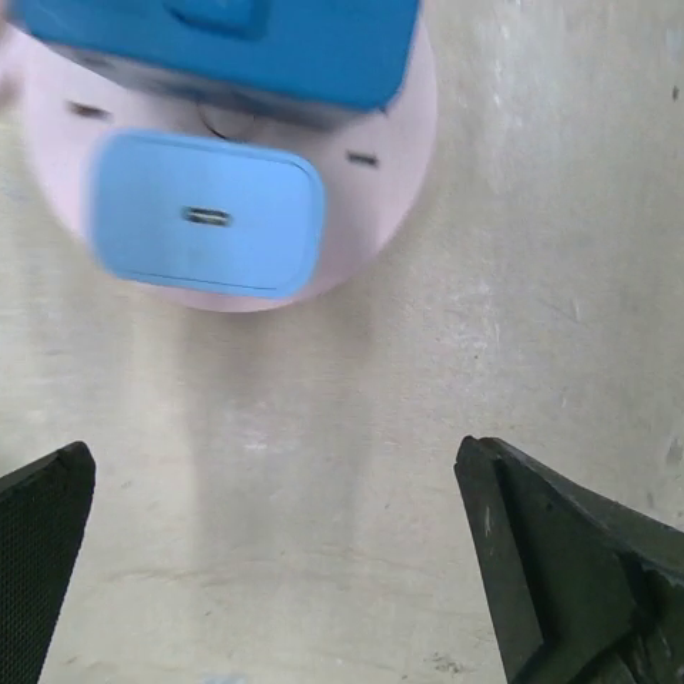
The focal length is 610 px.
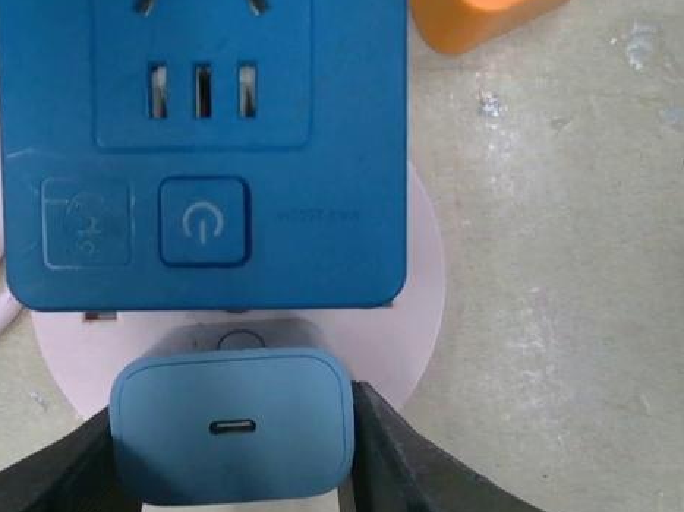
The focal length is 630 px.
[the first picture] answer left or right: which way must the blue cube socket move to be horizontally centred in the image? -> right
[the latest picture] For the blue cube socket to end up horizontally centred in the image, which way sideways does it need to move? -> right
